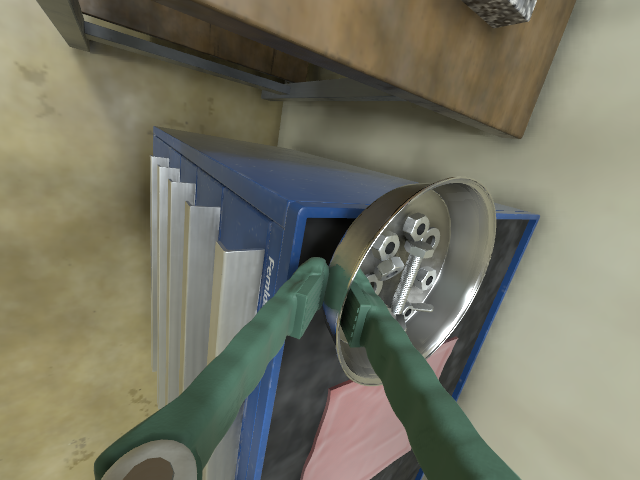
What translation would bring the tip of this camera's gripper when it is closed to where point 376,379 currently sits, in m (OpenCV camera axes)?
(0.033, 0.070, 0.022)

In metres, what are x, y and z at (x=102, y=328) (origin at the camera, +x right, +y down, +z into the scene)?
(-0.818, 0.333, 1.065)

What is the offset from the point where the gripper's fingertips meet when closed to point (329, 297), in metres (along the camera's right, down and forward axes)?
(0.000, 0.006, -0.012)

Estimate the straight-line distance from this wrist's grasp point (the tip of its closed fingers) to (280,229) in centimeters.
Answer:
6.3

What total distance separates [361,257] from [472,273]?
14.2 cm

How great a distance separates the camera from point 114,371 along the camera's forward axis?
115.1cm

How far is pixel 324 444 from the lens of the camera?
346 mm

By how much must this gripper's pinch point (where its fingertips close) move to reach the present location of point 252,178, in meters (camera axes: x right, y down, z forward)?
(-0.069, -0.084, 0.090)

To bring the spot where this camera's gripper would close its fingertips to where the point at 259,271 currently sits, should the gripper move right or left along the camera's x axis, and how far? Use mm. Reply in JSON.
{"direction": "left", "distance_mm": 58}

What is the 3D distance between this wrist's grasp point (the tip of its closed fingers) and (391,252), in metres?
0.045

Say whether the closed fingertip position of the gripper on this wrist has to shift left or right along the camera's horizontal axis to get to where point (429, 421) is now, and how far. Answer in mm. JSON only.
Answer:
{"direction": "right", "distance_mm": 27}

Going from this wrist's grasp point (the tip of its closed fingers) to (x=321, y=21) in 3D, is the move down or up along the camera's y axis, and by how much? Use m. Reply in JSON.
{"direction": "up", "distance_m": 0.198}

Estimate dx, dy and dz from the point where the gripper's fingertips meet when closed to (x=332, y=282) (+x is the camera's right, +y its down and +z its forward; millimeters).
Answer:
(1, -2, -14)

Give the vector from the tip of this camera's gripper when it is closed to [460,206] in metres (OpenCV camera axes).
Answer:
(0.097, -0.051, 0.033)

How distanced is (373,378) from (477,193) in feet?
0.465

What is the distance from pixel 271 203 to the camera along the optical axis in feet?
0.735

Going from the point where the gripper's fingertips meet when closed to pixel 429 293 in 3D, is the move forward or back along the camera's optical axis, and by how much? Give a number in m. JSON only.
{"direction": "forward", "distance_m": 0.076}

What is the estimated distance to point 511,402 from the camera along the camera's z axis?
1.665 feet

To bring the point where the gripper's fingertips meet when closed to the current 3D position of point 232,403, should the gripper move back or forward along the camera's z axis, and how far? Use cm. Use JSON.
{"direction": "back", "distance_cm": 8.8}

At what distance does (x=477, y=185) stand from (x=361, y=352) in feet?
0.460
